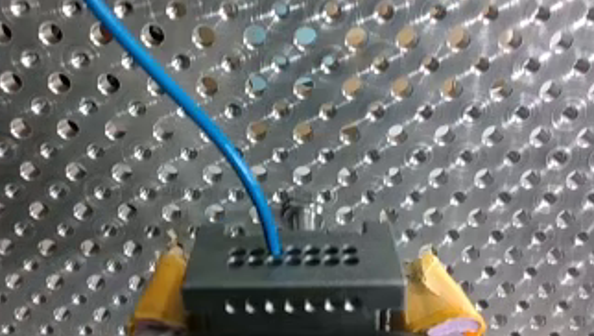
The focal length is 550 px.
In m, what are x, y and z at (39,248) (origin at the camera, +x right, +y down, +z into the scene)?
(-0.123, 0.038, 0.264)

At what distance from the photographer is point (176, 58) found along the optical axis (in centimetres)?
22.8

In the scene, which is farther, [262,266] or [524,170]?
[524,170]

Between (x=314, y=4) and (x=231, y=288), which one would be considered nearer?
(x=231, y=288)

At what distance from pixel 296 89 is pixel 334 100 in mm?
17

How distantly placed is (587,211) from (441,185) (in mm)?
68

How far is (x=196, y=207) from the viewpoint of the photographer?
10.02 inches

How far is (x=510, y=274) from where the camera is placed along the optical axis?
0.27 metres

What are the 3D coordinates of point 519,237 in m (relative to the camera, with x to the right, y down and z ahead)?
(0.104, 0.032, 0.260)

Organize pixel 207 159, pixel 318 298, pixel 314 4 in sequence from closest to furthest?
pixel 318 298
pixel 314 4
pixel 207 159

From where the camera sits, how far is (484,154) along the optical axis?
243 millimetres

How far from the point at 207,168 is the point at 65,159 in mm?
62

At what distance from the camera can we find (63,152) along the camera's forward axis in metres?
0.24

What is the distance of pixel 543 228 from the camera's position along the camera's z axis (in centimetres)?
25.8

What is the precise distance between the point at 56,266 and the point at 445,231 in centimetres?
18.7

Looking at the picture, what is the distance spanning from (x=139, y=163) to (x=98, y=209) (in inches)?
1.25

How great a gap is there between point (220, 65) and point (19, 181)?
10.7 centimetres

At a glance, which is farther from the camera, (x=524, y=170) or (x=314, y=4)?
(x=524, y=170)

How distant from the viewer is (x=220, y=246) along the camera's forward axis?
0.390 ft

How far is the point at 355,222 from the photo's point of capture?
0.846 feet

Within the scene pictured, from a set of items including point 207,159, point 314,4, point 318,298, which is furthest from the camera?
point 207,159

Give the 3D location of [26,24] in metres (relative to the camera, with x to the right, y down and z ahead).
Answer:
(-0.106, -0.056, 0.221)

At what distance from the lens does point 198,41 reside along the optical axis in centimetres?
22.4
